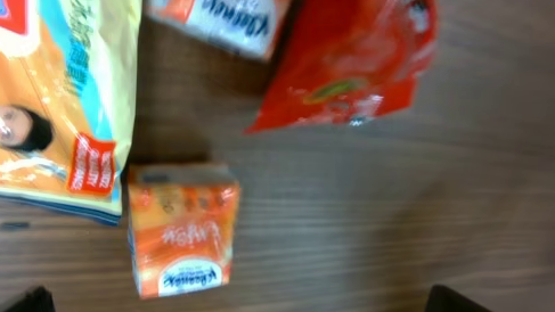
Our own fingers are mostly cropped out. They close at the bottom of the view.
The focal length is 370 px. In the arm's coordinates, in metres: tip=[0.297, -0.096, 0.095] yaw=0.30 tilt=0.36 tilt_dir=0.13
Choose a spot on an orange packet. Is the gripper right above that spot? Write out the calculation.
Orange packet: pixel (225, 5)
Going straight down, the gripper lands at: (160, 139)
Error right in the picture ~ 0.024 m
Error up in the picture ~ 0.064 m
Picture right, in the arm's axes = (cos(yaw), sin(yaw)) = (cos(0.30), sin(0.30)) = (0.955, 0.296)
Picture up, in the arm's axes = (-sin(yaw), cos(yaw)) = (-0.296, 0.955)
Move = error right * picture right + error up * picture up = 0.024 * (0.955, 0.296) + 0.064 * (-0.296, 0.955) = (0.004, 0.068) m
New position = tip + move = (0.297, -0.096) + (0.004, 0.068) = (0.301, -0.028) m
Distance to move = sqrt(0.004**2 + 0.068**2) = 0.068 m
Lined up (within 0.02 m)? 0.068 >= 0.02, so no
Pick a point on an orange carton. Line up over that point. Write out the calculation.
Orange carton: pixel (185, 196)
Going straight down, the gripper lands at: (160, 139)
Error right in the picture ~ 0.005 m
Error up in the picture ~ -0.018 m
Picture right, in the arm's axes = (cos(yaw), sin(yaw)) = (cos(0.30), sin(0.30)) = (0.955, 0.296)
Picture up, in the arm's axes = (-sin(yaw), cos(yaw)) = (-0.296, 0.955)
Move = error right * picture right + error up * picture up = 0.005 * (0.955, 0.296) + (-0.018) * (-0.296, 0.955) = (0.010, -0.016) m
New position = tip + move = (0.297, -0.096) + (0.010, -0.016) = (0.307, -0.112) m
Distance to move = sqrt(0.010**2 + (-0.016)**2) = 0.019 m
Lined up before the move (within 0.02 m)? 0.019 < 0.02, so yes
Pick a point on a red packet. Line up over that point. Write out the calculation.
Red packet: pixel (359, 50)
Going straight down, the gripper lands at: (160, 139)
Error right in the picture ~ 0.078 m
Error up in the picture ~ 0.047 m
Picture right, in the arm's axes = (cos(yaw), sin(yaw)) = (cos(0.30), sin(0.30)) = (0.955, 0.296)
Picture up, in the arm's axes = (-sin(yaw), cos(yaw)) = (-0.296, 0.955)
Move = error right * picture right + error up * picture up = 0.078 * (0.955, 0.296) + 0.047 * (-0.296, 0.955) = (0.061, 0.068) m
New position = tip + move = (0.297, -0.096) + (0.061, 0.068) = (0.358, -0.028) m
Distance to move = sqrt(0.061**2 + 0.068**2) = 0.091 m
Lined up before the move (within 0.02 m)? 0.091 >= 0.02, so no
